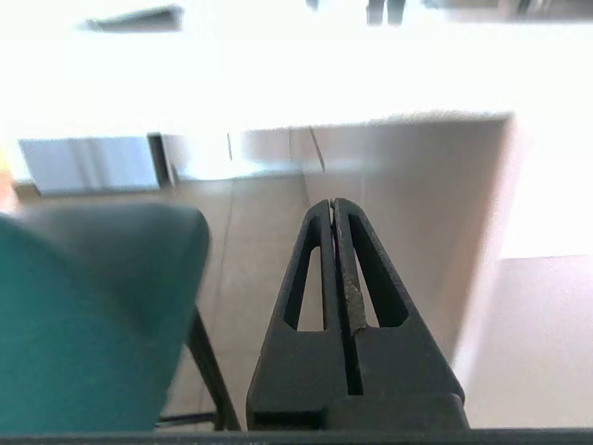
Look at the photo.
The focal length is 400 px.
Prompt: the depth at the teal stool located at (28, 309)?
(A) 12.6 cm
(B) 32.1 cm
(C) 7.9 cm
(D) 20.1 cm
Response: (D)

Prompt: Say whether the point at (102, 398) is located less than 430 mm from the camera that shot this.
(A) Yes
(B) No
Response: (A)

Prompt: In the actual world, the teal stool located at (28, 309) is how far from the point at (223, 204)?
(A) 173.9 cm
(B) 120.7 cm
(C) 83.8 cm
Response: (A)

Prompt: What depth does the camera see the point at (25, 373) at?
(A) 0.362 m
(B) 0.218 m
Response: (B)

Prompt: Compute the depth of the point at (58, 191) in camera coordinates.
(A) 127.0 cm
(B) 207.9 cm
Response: (B)

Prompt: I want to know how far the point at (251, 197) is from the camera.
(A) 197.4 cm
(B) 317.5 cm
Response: (A)

